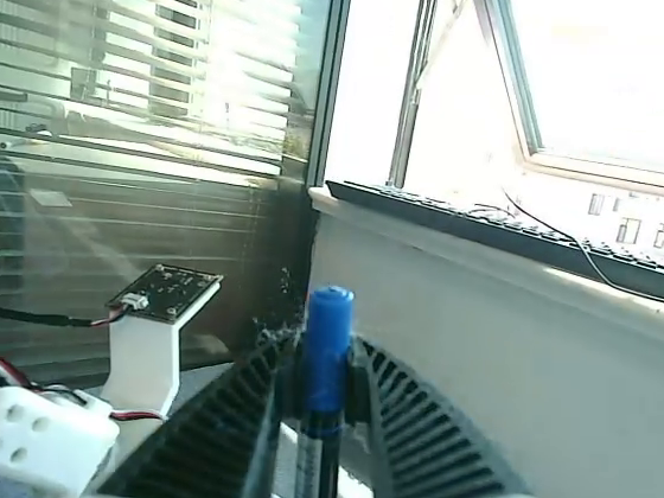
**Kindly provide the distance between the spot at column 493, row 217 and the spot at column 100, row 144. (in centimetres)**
About 48.1 cm

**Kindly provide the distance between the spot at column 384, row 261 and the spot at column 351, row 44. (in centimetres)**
About 35.0 cm

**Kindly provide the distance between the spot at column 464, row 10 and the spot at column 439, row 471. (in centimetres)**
About 99.3 cm

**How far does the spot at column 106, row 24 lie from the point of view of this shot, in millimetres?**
About 645 mm

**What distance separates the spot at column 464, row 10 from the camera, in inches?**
About 37.0 in

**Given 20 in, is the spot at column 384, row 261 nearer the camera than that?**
No

